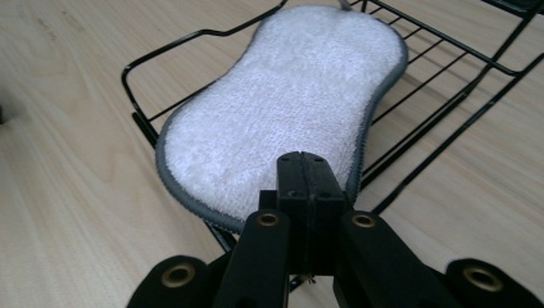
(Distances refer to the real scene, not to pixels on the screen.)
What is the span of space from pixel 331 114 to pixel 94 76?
21.7cm

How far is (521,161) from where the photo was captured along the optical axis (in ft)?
0.572

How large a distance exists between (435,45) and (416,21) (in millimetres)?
51

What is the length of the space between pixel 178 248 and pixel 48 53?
24.0cm

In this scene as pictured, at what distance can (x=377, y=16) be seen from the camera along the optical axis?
26.2 cm

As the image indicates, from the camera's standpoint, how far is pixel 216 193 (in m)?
0.118

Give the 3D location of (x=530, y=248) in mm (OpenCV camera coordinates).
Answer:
(137, 50, 147)

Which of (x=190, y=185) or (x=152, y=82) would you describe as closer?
(x=190, y=185)

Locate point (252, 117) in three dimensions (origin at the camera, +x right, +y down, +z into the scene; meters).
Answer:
(-0.009, -0.017, 0.132)

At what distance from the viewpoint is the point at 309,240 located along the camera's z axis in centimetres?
7.8

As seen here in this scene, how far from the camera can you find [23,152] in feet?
0.663

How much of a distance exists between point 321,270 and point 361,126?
0.269 ft

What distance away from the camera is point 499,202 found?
0.161 m

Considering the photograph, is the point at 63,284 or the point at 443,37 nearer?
the point at 63,284

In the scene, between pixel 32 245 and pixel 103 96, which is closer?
pixel 32 245

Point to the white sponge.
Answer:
(282,109)

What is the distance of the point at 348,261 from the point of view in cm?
6.8

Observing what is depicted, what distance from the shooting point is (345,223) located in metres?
0.069
